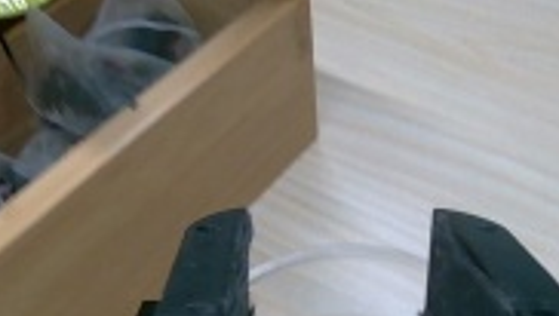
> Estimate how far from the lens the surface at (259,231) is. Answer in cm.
approximately 26.8 cm
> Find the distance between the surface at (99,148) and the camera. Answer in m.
approximately 0.200 m
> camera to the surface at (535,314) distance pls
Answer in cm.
approximately 7.1 cm
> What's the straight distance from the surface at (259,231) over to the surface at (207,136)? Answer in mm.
approximately 53 mm
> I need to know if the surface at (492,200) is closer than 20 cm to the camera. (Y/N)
N
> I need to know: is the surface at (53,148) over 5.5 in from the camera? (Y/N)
Y
